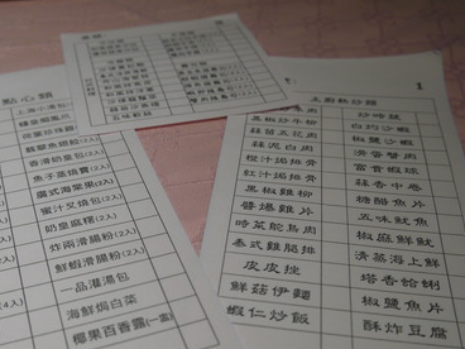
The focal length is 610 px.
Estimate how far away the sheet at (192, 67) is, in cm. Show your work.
Edge pixels: (70, 97), (279, 72)
Real size: about 10.6 cm
Size in the image = sqrt((279 - 70)^2 + (97 - 72)^2) = 210 px
Depth = focal length * real size / size in the image = 610 * 10.6 / 210 = 30.8 cm
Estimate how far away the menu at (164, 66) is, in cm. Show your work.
Edge pixels: (70, 97), (279, 72)
Real size: about 10.7 cm
Size in the image = sqrt((279 - 70)^2 + (97 - 72)^2) = 210 px
Depth = focal length * real size / size in the image = 610 * 10.7 / 210 = 31.1 cm
